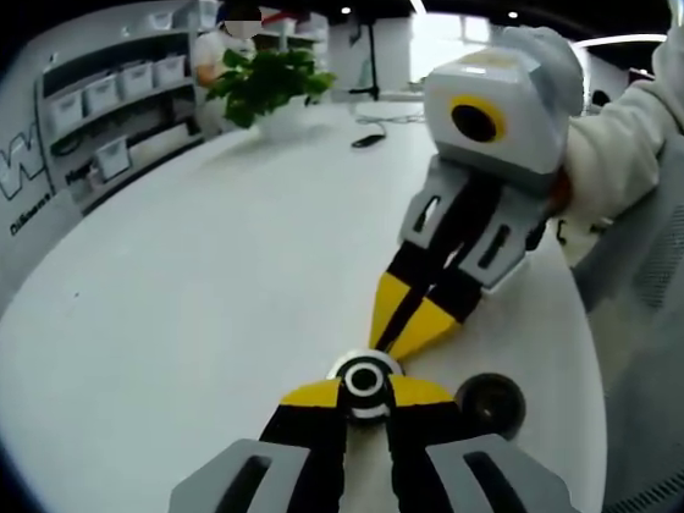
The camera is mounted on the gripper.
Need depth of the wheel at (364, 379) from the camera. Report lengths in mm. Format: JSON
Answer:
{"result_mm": 123}
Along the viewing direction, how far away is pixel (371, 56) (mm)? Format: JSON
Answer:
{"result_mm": 1563}
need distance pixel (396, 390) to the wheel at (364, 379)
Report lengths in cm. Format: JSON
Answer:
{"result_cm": 3.6}
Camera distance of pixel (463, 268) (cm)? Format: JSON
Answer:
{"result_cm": 12.3}
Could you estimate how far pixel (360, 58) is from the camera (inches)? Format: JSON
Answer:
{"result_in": 140.7}
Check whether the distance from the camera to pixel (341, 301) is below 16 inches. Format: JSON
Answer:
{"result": true}
